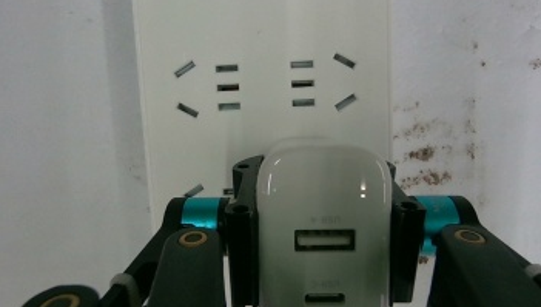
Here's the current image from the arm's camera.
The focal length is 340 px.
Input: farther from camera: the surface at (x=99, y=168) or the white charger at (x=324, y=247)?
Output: The surface at (x=99, y=168) is the more distant one.
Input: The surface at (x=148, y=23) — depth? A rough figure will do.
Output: 11 centimeters from the camera.
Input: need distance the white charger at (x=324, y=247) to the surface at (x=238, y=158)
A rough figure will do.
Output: roughly 5 centimeters
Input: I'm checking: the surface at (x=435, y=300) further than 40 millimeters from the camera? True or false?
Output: true
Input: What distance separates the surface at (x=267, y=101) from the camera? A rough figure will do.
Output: It's 11 centimeters away.
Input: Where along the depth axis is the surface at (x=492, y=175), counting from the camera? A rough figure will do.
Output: It's about 14 centimeters away.
